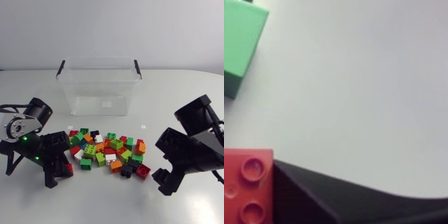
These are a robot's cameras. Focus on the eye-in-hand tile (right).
[INFO] the spot at pixel <431, 63> camera range (centimetres): 18.2
[INFO] the spot at pixel <395, 28> observed depth (centimetres): 17.4
[INFO] the red four-stud brick @ <231, 178> depth from viewpoint (centimetres): 9.2
[INFO] nearer to lens (the spot at pixel <312, 98> / the spot at pixel <285, 198>): spot at pixel <285, 198>
